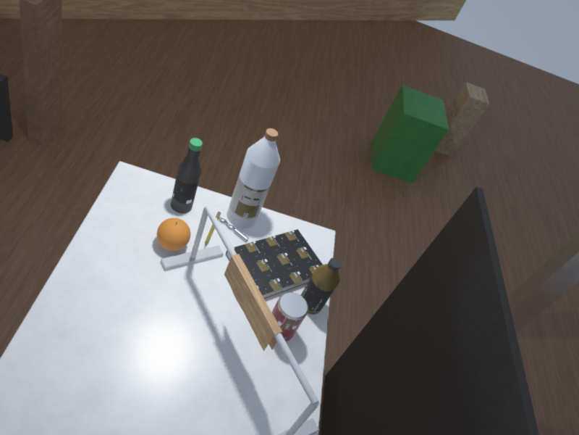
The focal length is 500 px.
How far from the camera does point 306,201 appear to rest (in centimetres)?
285.3

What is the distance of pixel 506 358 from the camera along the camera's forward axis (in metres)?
1.001

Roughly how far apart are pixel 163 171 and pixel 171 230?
1.503 meters

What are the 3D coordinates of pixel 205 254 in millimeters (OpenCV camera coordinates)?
(-217, 96, 1293)

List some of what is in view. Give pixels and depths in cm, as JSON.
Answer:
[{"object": "book", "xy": [279, 262], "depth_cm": 133.9}, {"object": "bottle", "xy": [254, 181], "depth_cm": 128.5}, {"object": "can", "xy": [290, 313], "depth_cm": 113.3}]

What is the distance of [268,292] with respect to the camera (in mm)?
1261

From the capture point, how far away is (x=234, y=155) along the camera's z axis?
2928mm

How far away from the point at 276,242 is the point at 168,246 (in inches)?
11.65

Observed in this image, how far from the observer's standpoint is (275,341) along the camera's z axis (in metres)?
1.020

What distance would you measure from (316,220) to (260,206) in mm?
1421

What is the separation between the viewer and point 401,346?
1.498 m

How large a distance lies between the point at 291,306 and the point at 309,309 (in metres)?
0.139

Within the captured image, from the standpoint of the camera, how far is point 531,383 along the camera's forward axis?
247.4 centimetres

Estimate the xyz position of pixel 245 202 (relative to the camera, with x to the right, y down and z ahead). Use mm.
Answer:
(-117, -40, 1340)

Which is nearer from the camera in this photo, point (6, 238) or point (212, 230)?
point (212, 230)

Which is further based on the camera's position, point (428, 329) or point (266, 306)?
point (428, 329)

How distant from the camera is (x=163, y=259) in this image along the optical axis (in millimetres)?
1245
